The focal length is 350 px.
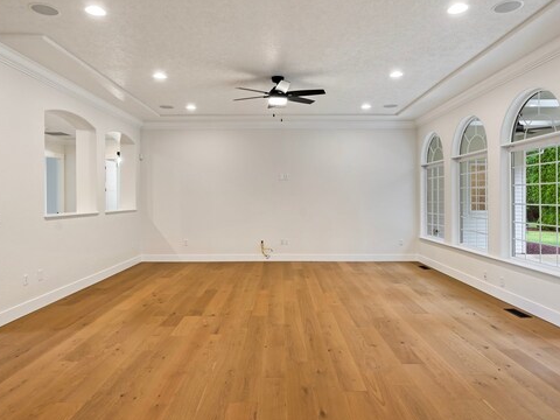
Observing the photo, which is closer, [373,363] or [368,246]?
[373,363]

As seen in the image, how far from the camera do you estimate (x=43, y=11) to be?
114 inches

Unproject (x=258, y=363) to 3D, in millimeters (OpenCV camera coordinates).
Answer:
(-169, 1206, 2783)

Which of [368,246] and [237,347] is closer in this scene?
[237,347]

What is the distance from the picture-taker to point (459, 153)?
18.7ft

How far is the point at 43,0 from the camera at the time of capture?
273cm

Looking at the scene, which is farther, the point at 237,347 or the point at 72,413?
the point at 237,347

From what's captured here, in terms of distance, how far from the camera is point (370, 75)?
176 inches

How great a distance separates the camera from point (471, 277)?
16.8 ft

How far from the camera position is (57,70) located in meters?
4.20

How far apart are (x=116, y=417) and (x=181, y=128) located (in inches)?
231

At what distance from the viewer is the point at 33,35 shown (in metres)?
3.31

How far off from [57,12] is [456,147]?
560cm

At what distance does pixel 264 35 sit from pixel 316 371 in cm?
303

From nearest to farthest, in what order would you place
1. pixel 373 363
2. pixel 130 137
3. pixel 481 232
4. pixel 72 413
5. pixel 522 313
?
pixel 72 413 < pixel 373 363 < pixel 522 313 < pixel 481 232 < pixel 130 137

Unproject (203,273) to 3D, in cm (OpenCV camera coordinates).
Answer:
(-133, 110, 610)

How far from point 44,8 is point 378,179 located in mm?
5971

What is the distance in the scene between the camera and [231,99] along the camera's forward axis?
18.3ft

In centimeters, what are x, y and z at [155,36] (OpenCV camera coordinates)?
(-123, -172, 337)

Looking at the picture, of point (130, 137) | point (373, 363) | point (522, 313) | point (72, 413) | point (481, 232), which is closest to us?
point (72, 413)

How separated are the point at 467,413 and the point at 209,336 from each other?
216cm

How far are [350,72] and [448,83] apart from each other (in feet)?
4.79

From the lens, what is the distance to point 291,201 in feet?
23.5
